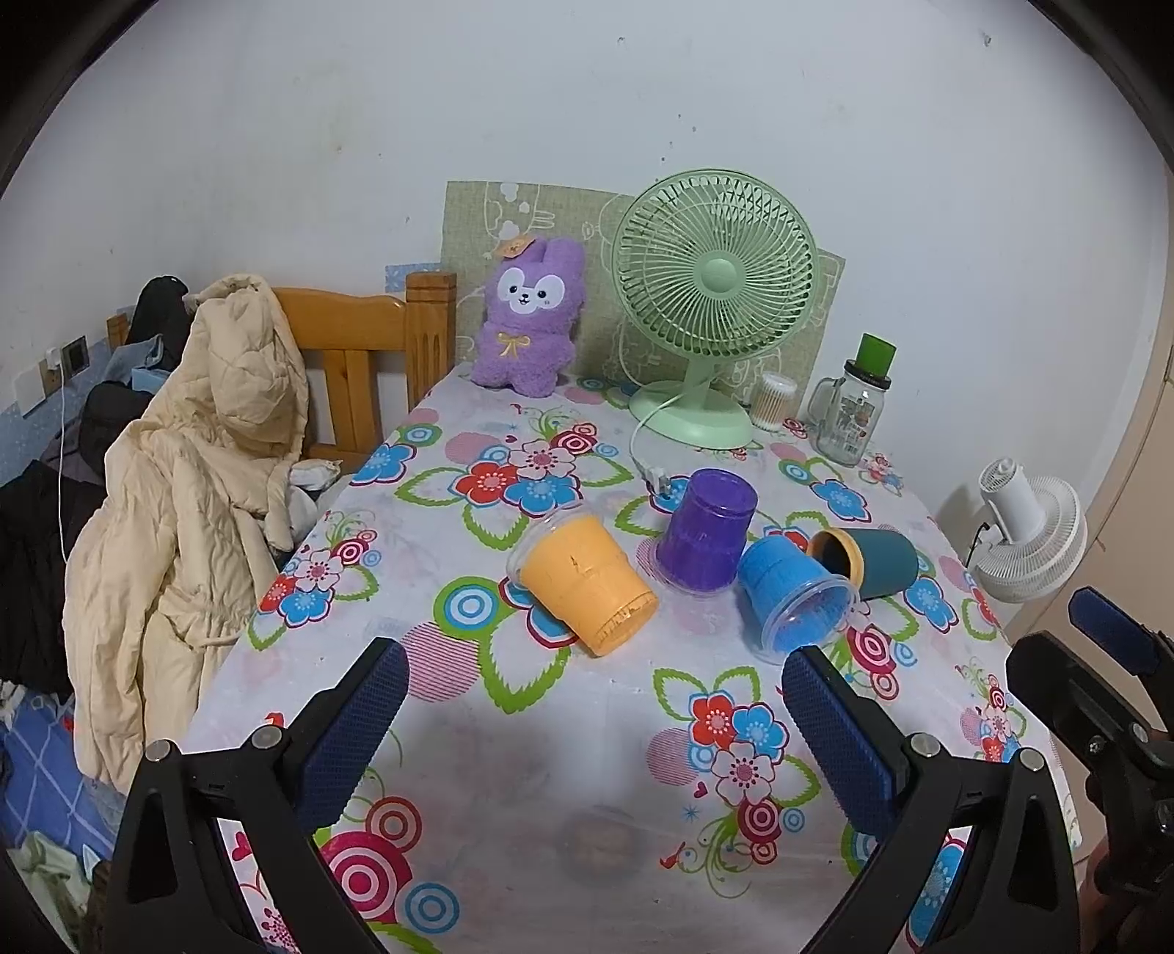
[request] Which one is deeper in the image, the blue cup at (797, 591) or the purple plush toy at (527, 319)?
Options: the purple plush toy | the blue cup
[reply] the purple plush toy
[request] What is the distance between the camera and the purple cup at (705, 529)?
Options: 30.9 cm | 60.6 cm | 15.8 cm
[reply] 30.9 cm
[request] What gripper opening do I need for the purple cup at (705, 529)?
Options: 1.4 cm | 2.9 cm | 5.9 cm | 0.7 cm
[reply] 5.9 cm
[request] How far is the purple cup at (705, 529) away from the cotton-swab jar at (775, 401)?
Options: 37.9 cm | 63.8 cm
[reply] 37.9 cm
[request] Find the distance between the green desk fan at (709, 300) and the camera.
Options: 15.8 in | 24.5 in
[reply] 15.8 in
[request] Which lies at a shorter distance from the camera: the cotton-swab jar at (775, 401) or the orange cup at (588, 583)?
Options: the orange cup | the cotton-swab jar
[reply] the orange cup
